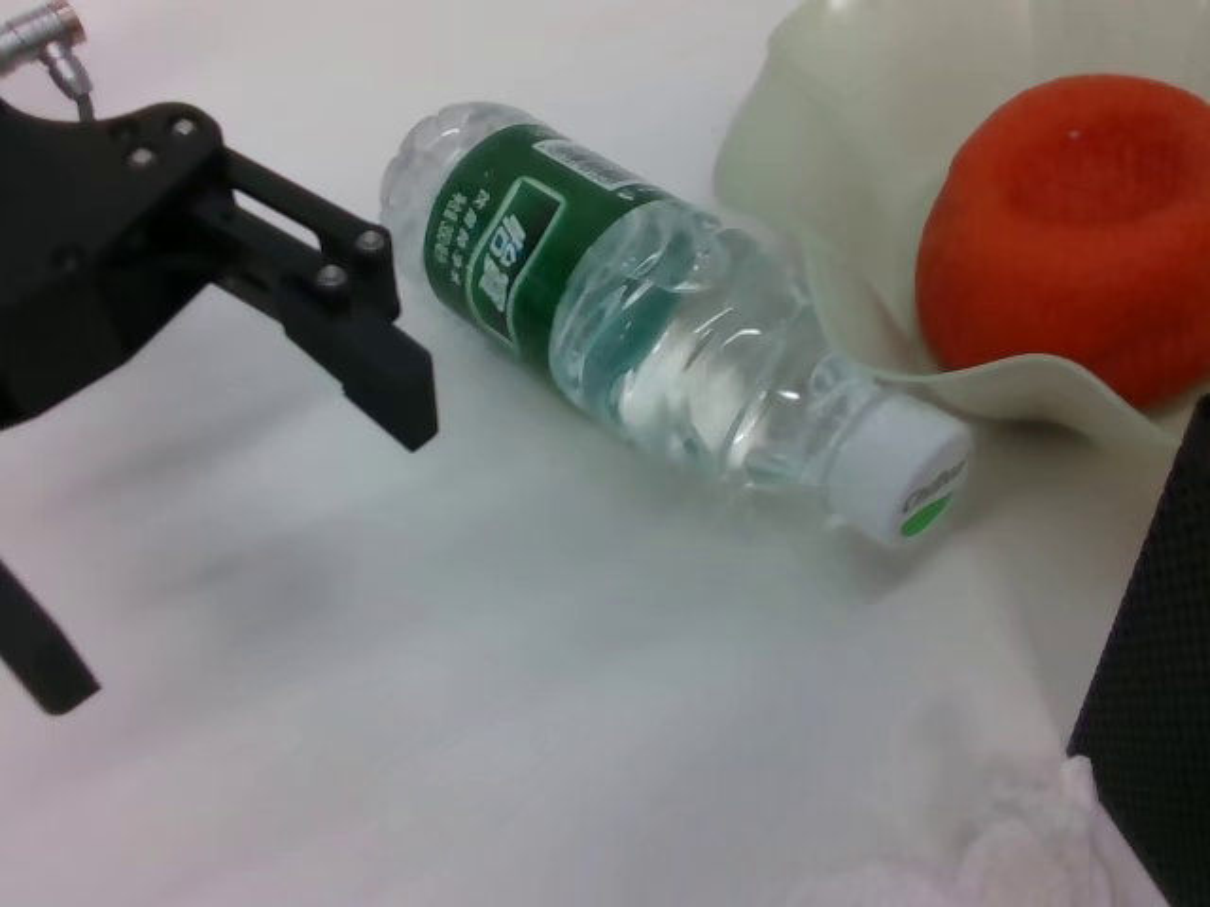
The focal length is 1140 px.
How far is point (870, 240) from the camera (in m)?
0.34
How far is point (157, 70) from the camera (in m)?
0.48
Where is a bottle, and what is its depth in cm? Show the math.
Location: (670, 322)
Edge pixels: (618, 432), (727, 226)
Apparent span = sqrt((727 - 618)**2 + (432 - 226)**2) = 233 px
True span ~ 5.8 cm
Distance = focal length * true span / apparent span = 1140 * 5.8 / 233 = 28.4 cm
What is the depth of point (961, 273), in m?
0.28
